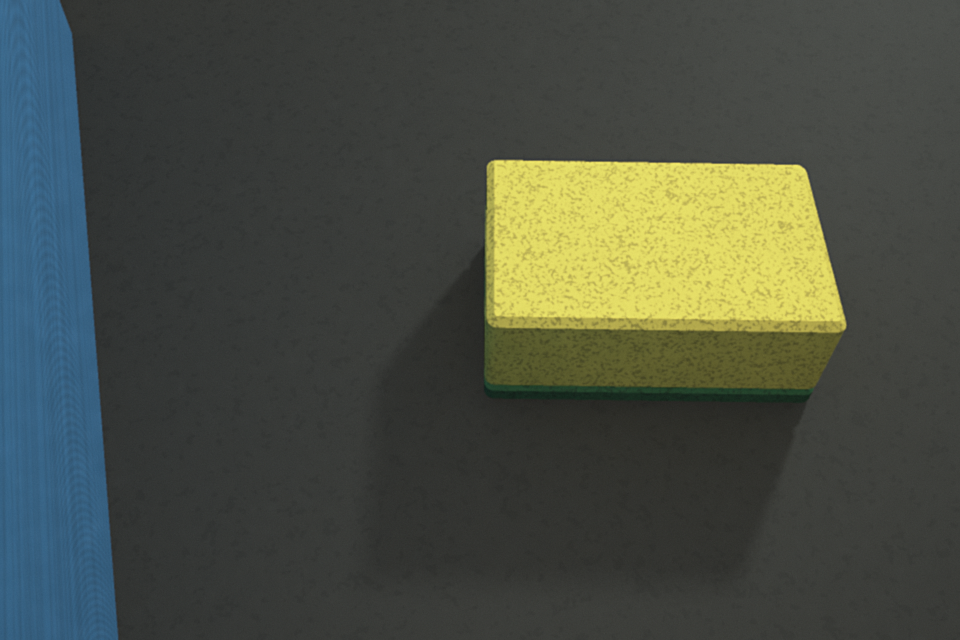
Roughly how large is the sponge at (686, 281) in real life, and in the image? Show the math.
True size ≈ 8.9 cm
Edges: (484, 279), (835, 284)
Size in pixels = √((835 − 484)² + (284 − 279)²) = 351 px
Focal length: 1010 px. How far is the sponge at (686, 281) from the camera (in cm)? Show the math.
Distance = focal length × true size ÷ size in pixels = 1010 × 8.9 ÷ 351 = 25.6 cm
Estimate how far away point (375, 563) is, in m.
0.246
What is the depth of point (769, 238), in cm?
26.4
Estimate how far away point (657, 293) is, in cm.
25.2
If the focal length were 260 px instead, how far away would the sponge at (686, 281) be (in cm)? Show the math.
Distance = focal length × true size ÷ size in pixels = 260 × 8.9 ÷ 351 = 6.6 cm
